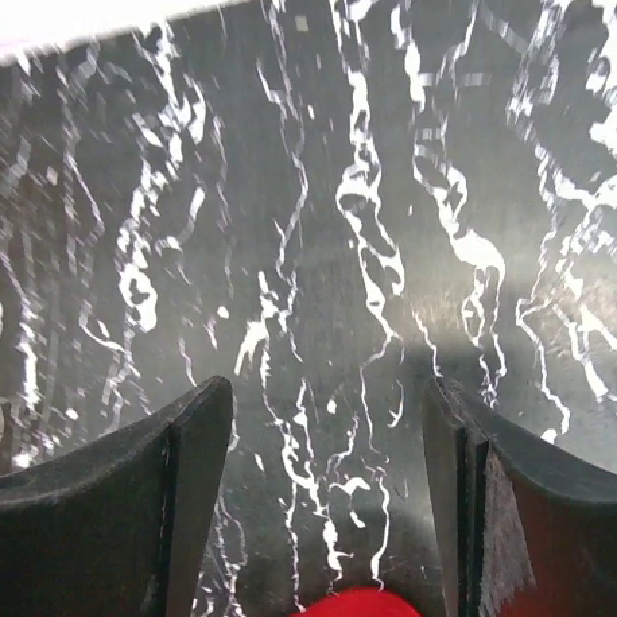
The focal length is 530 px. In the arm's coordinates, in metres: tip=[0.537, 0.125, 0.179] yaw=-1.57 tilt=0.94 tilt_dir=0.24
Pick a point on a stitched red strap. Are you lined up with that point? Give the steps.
Stitched red strap: at (361, 616)
Spot straight below the gripper: (419, 361)
Error right in the image ≈ -0.029 m
Error up in the image ≈ -0.140 m
Image right, in the arm's axes = (cos(yaw), sin(yaw)) = (cos(-1.57), sin(-1.57)) = (0.001, -1.000)
Image up, in the arm's axes = (-sin(yaw), cos(yaw)) = (1.000, 0.001)
Move = error right × image right + error up × image up = -0.029 × (0.001, -1.000) + (-0.140) × (1.000, 0.001) = (-0.140, 0.029) m
Goal = tip + move = (0.537, 0.125) + (-0.140, 0.029) = (0.397, 0.154) m
Distance to move = √((-0.140)² + 0.029²) = 0.143 m
Lined up (within 0.02 m)? 0.143 ≥ 0.02, so no
